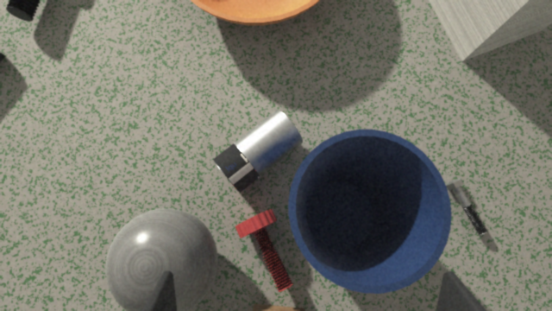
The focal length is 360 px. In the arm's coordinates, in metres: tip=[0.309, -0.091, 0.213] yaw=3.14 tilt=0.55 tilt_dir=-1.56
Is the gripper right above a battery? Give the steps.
Battery: pixel (259, 150)
Spot straight below the gripper: (292, 259)
Error right in the image ≈ -0.019 m
Error up in the image ≈ 0.063 m
Image right, in the arm's axes = (cos(yaw), sin(yaw)) = (cos(3.14), sin(3.14)) = (-1.000, 0.002)
Image up, in the arm's axes = (-sin(yaw), cos(yaw)) = (-0.002, -1.000)
Move = error right × image right + error up × image up = -0.019 × (-1.000, 0.002) + 0.063 × (-0.002, -1.000) = (0.019, -0.063) m
New position = tip + move = (0.309, -0.091) + (0.019, -0.063) = (0.328, -0.154) m
Distance to move = √(0.019² + (-0.063)²) = 0.066 m
Lined up (within 0.02 m)? 0.066 ≥ 0.02, so no
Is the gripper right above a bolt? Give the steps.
Bolt: pixel (262, 238)
Spot straight below the gripper: (292, 259)
Error right in the image ≈ -0.017 m
Error up in the image ≈ 0.014 m
Image right, in the arm's axes = (cos(yaw), sin(yaw)) = (cos(3.14), sin(3.14)) = (-1.000, 0.002)
Image up, in the arm's axes = (-sin(yaw), cos(yaw)) = (-0.002, -1.000)
Move = error right × image right + error up × image up = -0.017 × (-1.000, 0.002) + 0.014 × (-0.002, -1.000) = (0.017, -0.014) m
New position = tip + move = (0.309, -0.091) + (0.017, -0.014) = (0.326, -0.105) m
Distance to move = √(0.017² + (-0.014)²) = 0.022 m
Lined up (within 0.02 m)? 0.022 ≥ 0.02, so no
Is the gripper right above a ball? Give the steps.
Ball: pixel (159, 252)
Spot straight below the gripper: (292, 259)
Error right in the image ≈ -0.063 m
Error up in the image ≈ 0.008 m
Image right, in the arm's axes = (cos(yaw), sin(yaw)) = (cos(3.14), sin(3.14)) = (-1.000, 0.002)
Image up, in the arm's axes = (-sin(yaw), cos(yaw)) = (-0.002, -1.000)
Move = error right × image right + error up × image up = -0.063 × (-1.000, 0.002) + 0.008 × (-0.002, -1.000) = (0.063, -0.008) m
New position = tip + move = (0.309, -0.091) + (0.063, -0.008) = (0.372, -0.099) m
Distance to move = √(0.063² + (-0.008)²) = 0.064 m
Lined up (within 0.02 m)? 0.064 ≥ 0.02, so no
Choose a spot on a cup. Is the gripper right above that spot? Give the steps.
Cup: pixel (369, 211)
Spot straight below the gripper: (292, 259)
Error right in the image ≈ 0.048 m
Error up in the image ≈ 0.030 m
Image right, in the arm's axes = (cos(yaw), sin(yaw)) = (cos(3.14), sin(3.14)) = (-1.000, 0.002)
Image up, in the arm's axes = (-sin(yaw), cos(yaw)) = (-0.002, -1.000)
Move = error right × image right + error up × image up = 0.048 × (-1.000, 0.002) + 0.030 × (-0.002, -1.000) = (-0.048, -0.030) m
New position = tip + move = (0.309, -0.091) + (-0.048, -0.030) = (0.261, -0.121) m
Distance to move = √((-0.048)² + (-0.030)²) = 0.057 m
Lined up (within 0.02 m)? 0.057 ≥ 0.02, so no
